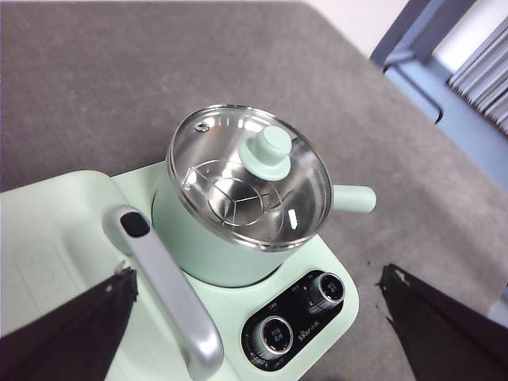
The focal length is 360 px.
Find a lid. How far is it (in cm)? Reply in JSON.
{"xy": [223, 163], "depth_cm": 33.4}
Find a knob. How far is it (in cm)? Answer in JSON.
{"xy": [272, 335], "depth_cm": 31.5}
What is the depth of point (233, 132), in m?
0.345
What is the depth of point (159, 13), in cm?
66.4
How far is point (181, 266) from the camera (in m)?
0.344
